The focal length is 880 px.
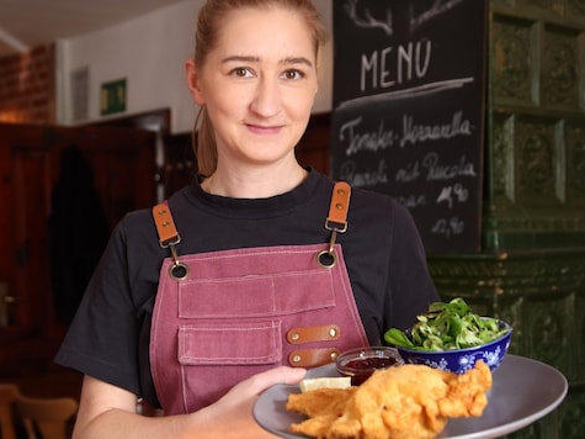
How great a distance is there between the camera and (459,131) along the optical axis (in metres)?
3.04

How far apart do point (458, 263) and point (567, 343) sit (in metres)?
0.53

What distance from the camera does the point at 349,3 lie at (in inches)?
142

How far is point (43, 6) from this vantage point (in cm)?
560

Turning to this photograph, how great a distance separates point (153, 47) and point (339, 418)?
4966 millimetres

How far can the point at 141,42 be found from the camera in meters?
5.86

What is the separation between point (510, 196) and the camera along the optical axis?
9.79 ft

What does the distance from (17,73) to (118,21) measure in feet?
5.24

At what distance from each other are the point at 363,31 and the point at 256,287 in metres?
2.27

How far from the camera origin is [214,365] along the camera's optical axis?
1437mm

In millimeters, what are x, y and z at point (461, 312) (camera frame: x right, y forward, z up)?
(258, 1340, -142)

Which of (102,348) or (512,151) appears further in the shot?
(512,151)

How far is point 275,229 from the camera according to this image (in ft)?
4.83

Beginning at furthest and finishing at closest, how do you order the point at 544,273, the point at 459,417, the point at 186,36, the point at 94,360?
the point at 186,36
the point at 544,273
the point at 94,360
the point at 459,417

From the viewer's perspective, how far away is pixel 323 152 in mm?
4543

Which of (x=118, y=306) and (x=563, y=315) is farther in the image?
(x=563, y=315)

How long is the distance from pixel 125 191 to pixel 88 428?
468cm

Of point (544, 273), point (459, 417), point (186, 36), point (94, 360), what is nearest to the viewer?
point (459, 417)

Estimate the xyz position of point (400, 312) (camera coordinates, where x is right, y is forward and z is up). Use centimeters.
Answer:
(18, 148, -16)

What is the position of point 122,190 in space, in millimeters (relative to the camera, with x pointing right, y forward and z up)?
(-1160, 5970, 198)

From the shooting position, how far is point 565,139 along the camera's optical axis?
10.4 feet

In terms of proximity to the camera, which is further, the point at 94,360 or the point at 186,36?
the point at 186,36

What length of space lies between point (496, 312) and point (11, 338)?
363 cm
